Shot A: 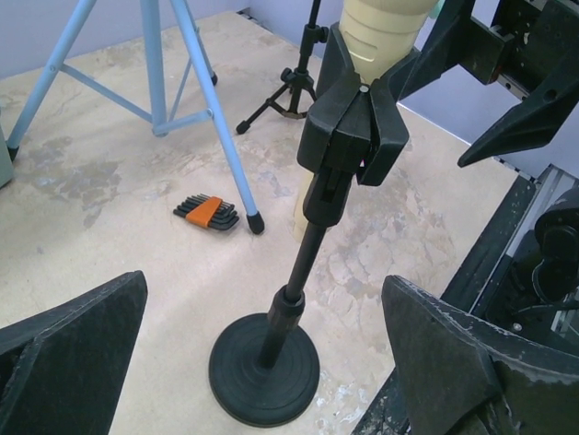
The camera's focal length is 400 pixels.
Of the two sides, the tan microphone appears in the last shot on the right.
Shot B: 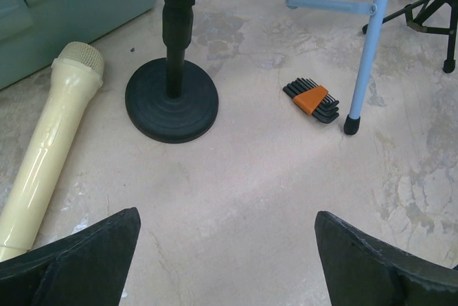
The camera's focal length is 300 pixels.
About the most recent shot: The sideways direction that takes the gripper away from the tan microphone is right.
